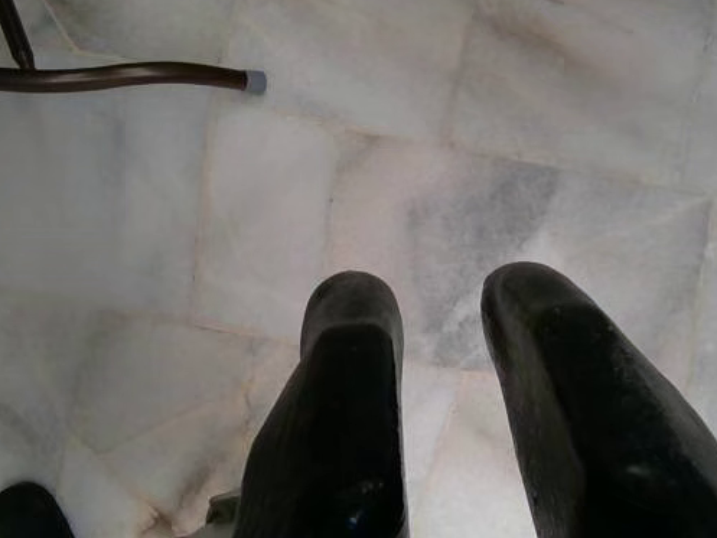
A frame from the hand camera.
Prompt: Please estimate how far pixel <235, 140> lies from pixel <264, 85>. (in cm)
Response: approximately 7.4 cm

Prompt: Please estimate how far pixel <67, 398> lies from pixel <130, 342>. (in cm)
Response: approximately 9.3 cm

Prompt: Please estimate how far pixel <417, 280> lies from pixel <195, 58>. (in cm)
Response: approximately 37.4 cm

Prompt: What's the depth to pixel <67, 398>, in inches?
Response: approximately 25.8 in

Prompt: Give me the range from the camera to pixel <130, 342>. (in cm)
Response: approximately 66.0 cm

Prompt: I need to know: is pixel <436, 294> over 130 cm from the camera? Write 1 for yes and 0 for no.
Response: 0

